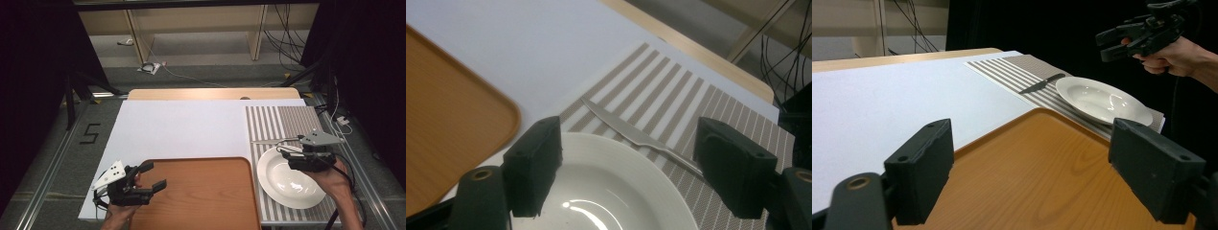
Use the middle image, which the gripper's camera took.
Quick one: how much further out is the knife seen at <631, 131> than the plate seen at <607, 196>? I need it in centimetres. Roughly is fine. -> 7 cm.
Quick one: how much further out is the point at <712, 89> than the point at <610, 171>? I need it in centimetres. Roughly is fine. -> 15 cm.
Quick one: how much further out is the point at <447, 94> than the point at <552, 124>? I need it in centimetres. Roughly is fine. -> 15 cm.
Quick one: how much further out is the point at <639, 44> than the point at <444, 116>? I need it in centimetres. Roughly is fine. -> 16 cm.
Is the point at <628, 30> at less than 70 cm from the camera? -> Yes.
